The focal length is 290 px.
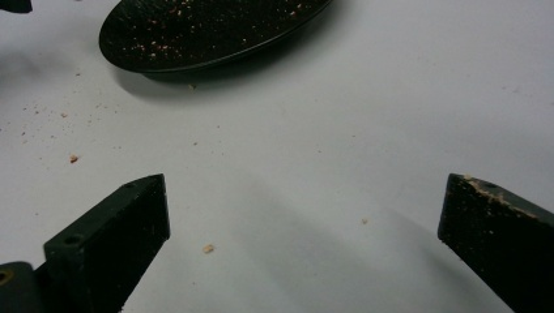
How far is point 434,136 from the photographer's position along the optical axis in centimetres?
13.6

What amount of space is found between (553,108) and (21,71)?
412 mm

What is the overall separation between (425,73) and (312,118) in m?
0.070

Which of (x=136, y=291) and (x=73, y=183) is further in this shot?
(x=73, y=183)

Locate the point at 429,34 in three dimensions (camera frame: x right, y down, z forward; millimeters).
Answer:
(98, -78, 181)

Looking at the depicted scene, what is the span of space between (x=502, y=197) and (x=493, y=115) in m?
0.090

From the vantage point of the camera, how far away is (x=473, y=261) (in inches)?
2.95

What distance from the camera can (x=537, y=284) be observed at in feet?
0.199

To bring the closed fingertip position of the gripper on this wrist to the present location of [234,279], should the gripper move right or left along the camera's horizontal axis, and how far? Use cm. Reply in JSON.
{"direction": "left", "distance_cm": 2.6}

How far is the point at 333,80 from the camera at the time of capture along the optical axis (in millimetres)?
175

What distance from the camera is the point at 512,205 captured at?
0.065 meters

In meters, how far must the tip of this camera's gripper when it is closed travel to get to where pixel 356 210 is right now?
0.033

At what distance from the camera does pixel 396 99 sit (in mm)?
155

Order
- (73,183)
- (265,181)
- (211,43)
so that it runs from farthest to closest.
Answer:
(211,43) > (73,183) > (265,181)

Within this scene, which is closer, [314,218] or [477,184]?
[477,184]

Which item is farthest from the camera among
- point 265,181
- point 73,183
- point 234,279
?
point 73,183

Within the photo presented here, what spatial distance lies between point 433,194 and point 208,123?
12.8cm

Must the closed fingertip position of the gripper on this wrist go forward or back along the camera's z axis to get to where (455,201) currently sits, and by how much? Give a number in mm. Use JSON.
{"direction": "back", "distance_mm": 33}

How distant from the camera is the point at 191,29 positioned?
9.15 inches

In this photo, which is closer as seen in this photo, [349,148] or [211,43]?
[349,148]

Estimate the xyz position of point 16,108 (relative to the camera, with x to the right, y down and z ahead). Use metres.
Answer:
(-0.219, -0.040, 0.237)

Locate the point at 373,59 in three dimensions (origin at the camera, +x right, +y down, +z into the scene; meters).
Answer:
(0.061, -0.061, 0.178)

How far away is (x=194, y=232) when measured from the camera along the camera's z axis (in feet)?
0.438

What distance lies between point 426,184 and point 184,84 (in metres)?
0.169

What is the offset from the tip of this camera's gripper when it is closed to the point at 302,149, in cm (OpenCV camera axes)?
(0.5, -1.0, 3.6)

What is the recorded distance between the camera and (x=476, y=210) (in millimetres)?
73

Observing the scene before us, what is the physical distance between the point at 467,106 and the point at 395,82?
39 mm
